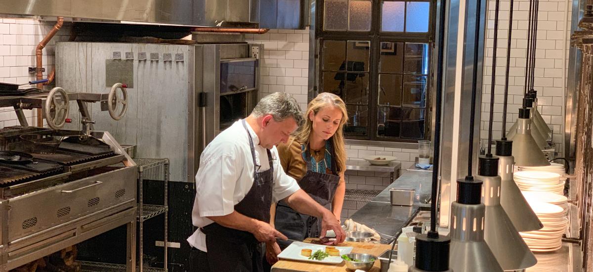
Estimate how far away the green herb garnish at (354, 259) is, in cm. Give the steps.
Edges: (341, 258), (375, 258)
Actual size ≈ 16.1 cm
Size in pixels = 375 - 341 = 34 px
Focal length ≈ 660 px
Depth = focal length · actual size / size in pixels = 660 · 16.1 / 34 = 312.5 cm
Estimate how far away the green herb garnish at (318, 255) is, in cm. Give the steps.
Edges: (312, 254), (328, 256)
Actual size ≈ 8.3 cm
Size in pixels = √((328 - 312)² + (256 - 254)²) = 16 px
Depth = focal length · actual size / size in pixels = 660 · 8.3 / 16 = 342.4 cm
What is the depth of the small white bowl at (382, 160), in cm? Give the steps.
Edges: (364, 159), (396, 159)
Actual size ≈ 33.6 cm
Size in pixels = 396 - 364 = 32 px
Depth = focal length · actual size / size in pixels = 660 · 33.6 / 32 = 693.0 cm
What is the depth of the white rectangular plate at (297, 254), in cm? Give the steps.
Edges: (277, 256), (352, 247)
Actual size ≈ 37.6 cm
Size in pixels = √((352 - 277)² + (256 - 247)²) = 76 px
Depth = focal length · actual size / size in pixels = 660 · 37.6 / 76 = 326.5 cm
